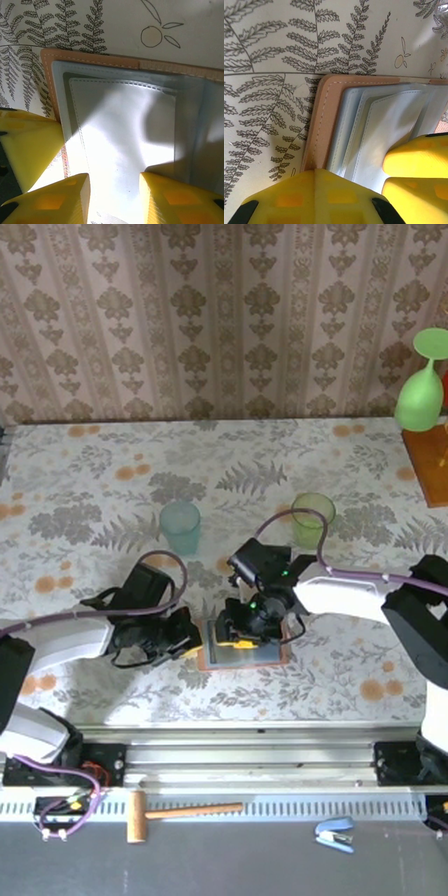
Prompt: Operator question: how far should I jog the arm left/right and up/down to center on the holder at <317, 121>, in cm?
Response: 0.1 centimetres to the right / 3.4 centimetres up

